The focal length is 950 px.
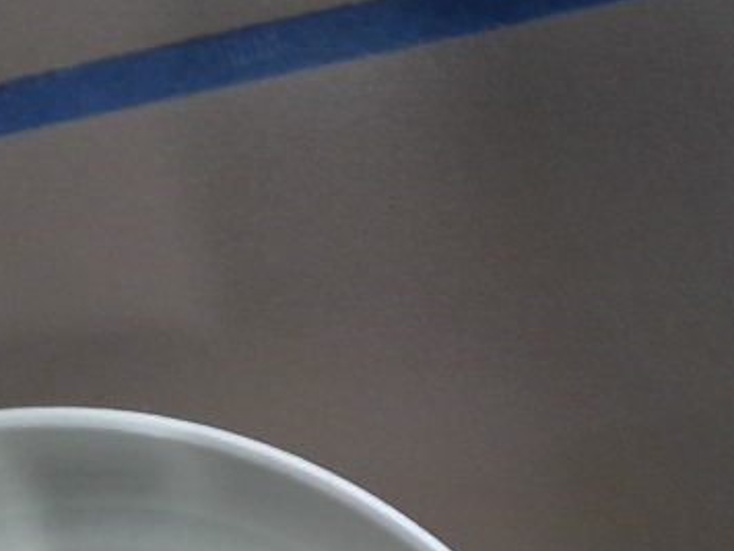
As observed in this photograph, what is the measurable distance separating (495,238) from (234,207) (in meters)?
0.05

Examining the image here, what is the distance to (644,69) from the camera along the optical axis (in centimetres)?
17.2

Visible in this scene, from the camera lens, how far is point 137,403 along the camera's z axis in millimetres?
183

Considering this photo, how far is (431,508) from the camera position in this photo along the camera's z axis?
0.17 m

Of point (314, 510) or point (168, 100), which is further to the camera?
point (168, 100)

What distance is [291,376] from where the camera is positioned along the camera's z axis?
178mm

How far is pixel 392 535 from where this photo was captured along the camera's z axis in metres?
0.15

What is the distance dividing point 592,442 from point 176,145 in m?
0.10

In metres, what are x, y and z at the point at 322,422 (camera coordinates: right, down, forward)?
(-0.008, 0.027, 0.177)

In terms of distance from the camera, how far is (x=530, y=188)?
0.17 m

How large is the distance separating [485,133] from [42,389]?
0.318 ft

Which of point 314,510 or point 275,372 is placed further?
point 275,372

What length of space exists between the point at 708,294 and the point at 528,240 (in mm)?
33

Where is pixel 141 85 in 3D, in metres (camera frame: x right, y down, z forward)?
(-0.042, -0.035, 0.185)

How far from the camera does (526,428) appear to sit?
0.561 feet

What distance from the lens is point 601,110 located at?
173 millimetres

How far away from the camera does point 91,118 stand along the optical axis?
18.7 cm

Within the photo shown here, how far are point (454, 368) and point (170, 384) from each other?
0.177 ft

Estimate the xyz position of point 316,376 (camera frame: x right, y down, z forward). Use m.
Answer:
(-0.009, 0.019, 0.178)
